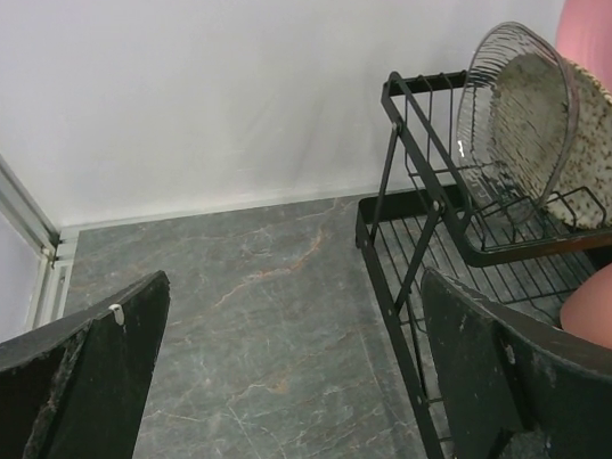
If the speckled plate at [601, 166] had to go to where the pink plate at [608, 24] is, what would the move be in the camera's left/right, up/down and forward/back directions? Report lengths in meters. right: 0.053 m, up: 0.131 m, forward: 0.069 m
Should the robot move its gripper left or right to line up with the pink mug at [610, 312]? right
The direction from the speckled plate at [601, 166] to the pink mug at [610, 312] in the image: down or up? down
